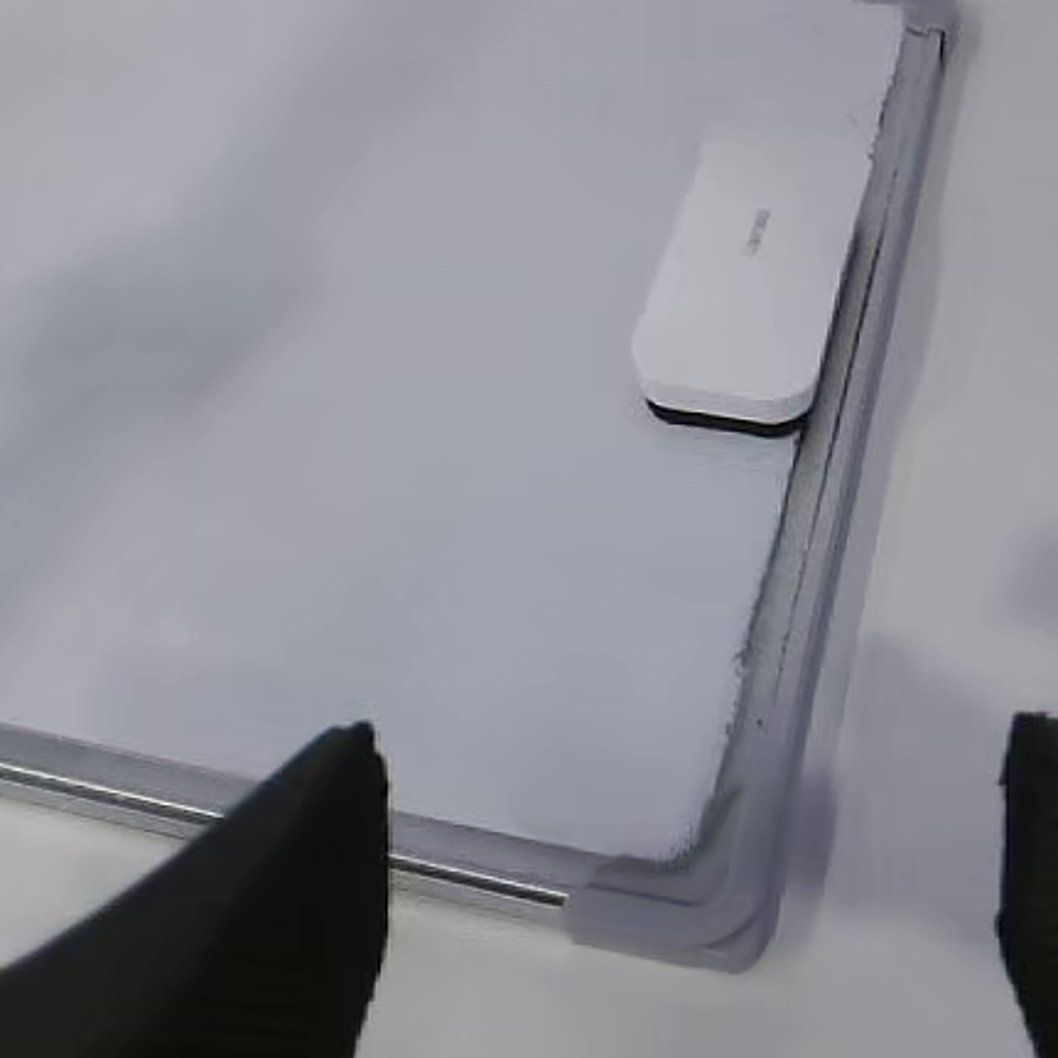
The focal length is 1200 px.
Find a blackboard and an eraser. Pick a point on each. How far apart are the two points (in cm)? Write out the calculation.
Blackboard: pixel (403, 592), depth ≈ 36.9 cm
Eraser: pixel (749, 273), depth ≈ 40.1 cm
Difference in the image plane ≈ 15.0 cm
Depth difference = 40.1 − 36.9 = 3.2 cm
Straight-line distance = √(difference in the image plane² + depth difference²) = √(15.0² + 3.2²) = 15.3 cm
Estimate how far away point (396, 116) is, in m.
0.514
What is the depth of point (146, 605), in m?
0.371
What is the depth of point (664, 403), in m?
0.389
